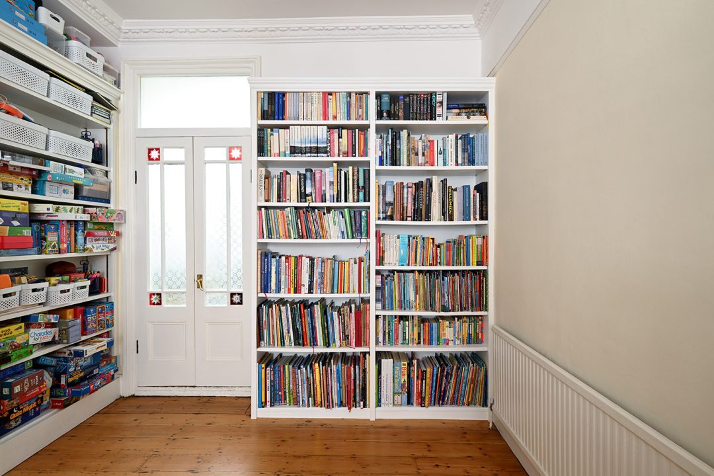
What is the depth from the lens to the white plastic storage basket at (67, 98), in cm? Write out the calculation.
Opposite edges: (48, 86), (92, 105)
Physical span across the line of sight ≈ 32.8 cm
Span in pixels = √((92 - 48)² + (105 - 86)²) = 48 px
Focal length ≈ 360 px
Depth = focal length · physical span / span in pixels = 360 · 32.8 / 48 = 246.0 cm
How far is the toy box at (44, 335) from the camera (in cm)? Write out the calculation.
Opposite edges: (28, 336), (58, 334)
Physical span across the line of sight ≈ 18.6 cm
Span in pixels = √((58 - 28)² + (336 - 334)²) = 30 px
Depth = focal length · physical span / span in pixels = 360 · 18.6 / 30 = 223.2 cm
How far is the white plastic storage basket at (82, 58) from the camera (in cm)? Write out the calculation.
Opposite edges: (64, 45), (103, 67)
Physical span across the line of sight ≈ 32.3 cm
Span in pixels = √((103 - 64)² + (67 - 45)²) = 45 px
Depth = focal length · physical span / span in pixels = 360 · 32.3 / 45 = 258.4 cm
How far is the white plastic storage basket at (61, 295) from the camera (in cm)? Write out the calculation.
Opposite edges: (47, 295), (73, 295)
Physical span across the line of sight ≈ 17.6 cm
Span in pixels = 73 - 47 = 26 px
Depth = focal length · physical span / span in pixels = 360 · 17.6 / 26 = 243.7 cm
